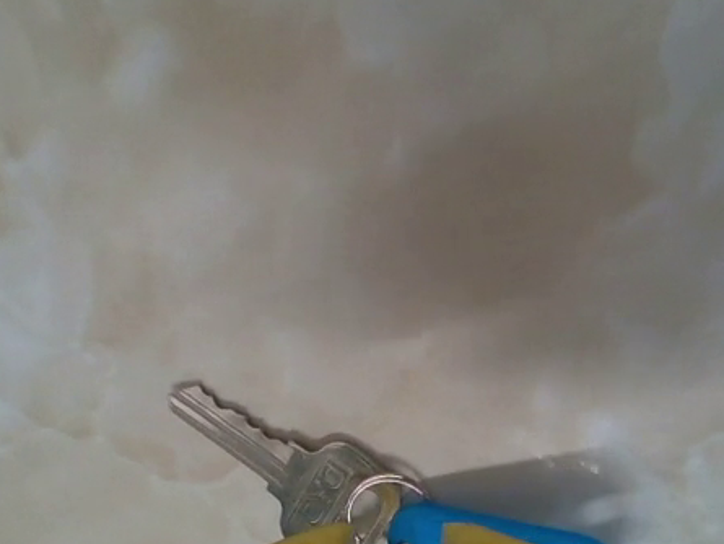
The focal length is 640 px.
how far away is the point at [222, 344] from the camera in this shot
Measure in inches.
5.3 in
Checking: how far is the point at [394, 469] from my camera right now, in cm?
12.6 cm
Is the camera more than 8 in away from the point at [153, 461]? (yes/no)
No
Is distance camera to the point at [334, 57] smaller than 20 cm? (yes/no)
Yes
